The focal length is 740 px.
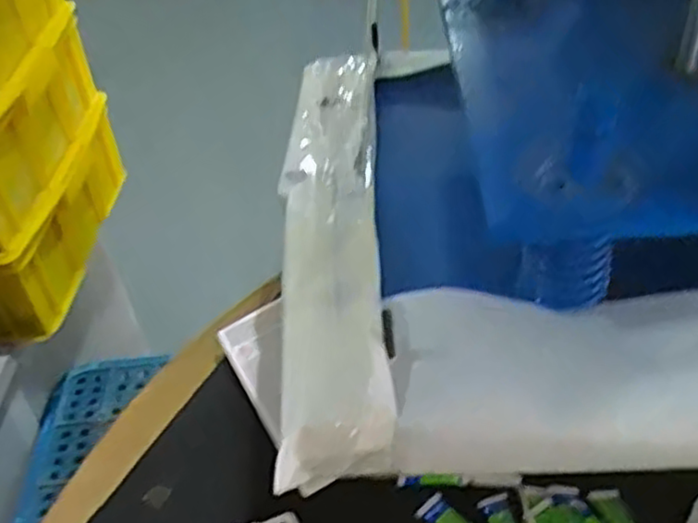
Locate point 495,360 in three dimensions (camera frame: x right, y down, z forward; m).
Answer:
(0.076, 0.051, 0.382)

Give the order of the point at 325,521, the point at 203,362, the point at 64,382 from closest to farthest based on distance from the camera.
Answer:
the point at 325,521
the point at 203,362
the point at 64,382

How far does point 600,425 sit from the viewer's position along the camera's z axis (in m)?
0.364

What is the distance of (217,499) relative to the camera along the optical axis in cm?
50.0

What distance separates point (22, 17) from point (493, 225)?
0.740 m

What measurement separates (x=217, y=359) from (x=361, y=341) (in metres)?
0.258

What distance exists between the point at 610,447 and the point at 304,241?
0.704 feet

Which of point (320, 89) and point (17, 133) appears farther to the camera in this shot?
point (17, 133)

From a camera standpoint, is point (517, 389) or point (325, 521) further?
point (325, 521)

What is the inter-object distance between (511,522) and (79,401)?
718 millimetres

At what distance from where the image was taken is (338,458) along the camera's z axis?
14.69 inches

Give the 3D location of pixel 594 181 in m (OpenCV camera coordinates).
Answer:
(0.120, -0.039, 0.365)

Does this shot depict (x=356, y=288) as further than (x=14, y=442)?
No

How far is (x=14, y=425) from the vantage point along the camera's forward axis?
92.6cm

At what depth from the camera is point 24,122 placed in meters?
0.827

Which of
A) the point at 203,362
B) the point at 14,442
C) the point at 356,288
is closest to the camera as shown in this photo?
the point at 356,288

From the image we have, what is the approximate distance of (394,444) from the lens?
1.212ft

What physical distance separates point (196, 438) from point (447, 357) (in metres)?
0.254

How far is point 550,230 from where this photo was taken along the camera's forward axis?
367 millimetres

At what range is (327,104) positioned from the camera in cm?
59.0

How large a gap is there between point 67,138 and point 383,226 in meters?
0.650

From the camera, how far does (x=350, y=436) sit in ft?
1.200

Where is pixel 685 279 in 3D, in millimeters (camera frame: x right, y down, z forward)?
(179, 10, 396)
